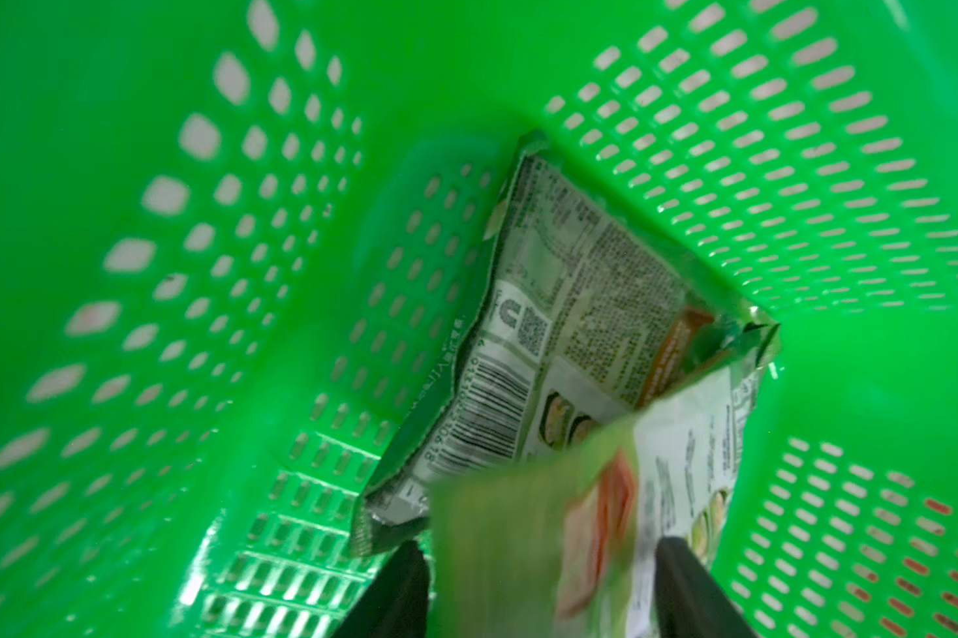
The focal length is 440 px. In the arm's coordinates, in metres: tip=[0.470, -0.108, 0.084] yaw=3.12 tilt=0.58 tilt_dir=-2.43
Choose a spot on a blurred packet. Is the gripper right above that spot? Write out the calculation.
Blurred packet: at (511, 612)
Going straight down, the gripper lands at: (541, 563)
Offset right in the image ≈ -0.011 m
Offset up in the image ≈ 0.002 m
Image right, in the arm's axes = (cos(yaw), sin(yaw)) = (cos(3.12), sin(3.12)) = (-1.000, 0.022)
Image up, in the arm's axes = (-sin(yaw), cos(yaw)) = (-0.022, -1.000)
Move = offset right × image right + offset up × image up = -0.011 × (-1.000, 0.022) + 0.002 × (-0.022, -1.000) = (0.011, -0.002) m
Goal = tip + move = (0.470, -0.108) + (0.011, -0.002) = (0.481, -0.110) m
Length of the move = √(0.011² + (-0.002)²) = 0.011 m
Lined up (within 0.02 m)? 0.011 < 0.02, so yes
